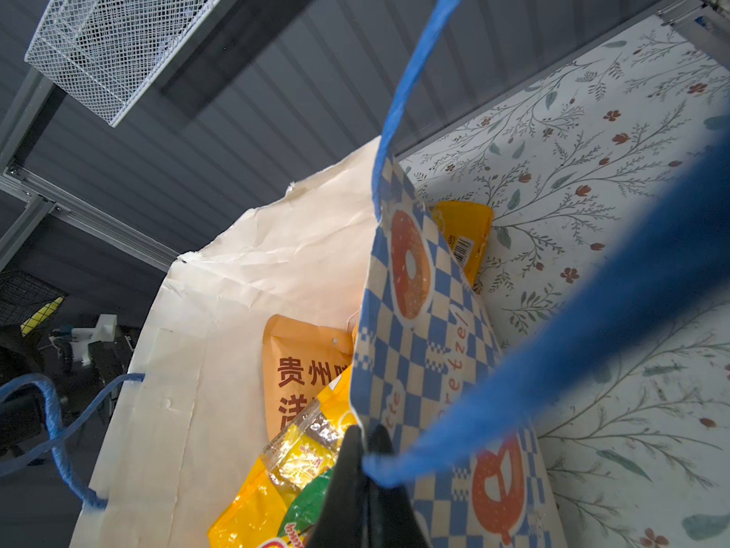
| viewer distance to the spot at pixel (84, 343) (mm) | 406 |
| nearer to lens (the spot at pixel (439, 383) / the spot at pixel (261, 495)) | spot at pixel (439, 383) |
| the spot at pixel (20, 499) camera distance (mm) | 575 |
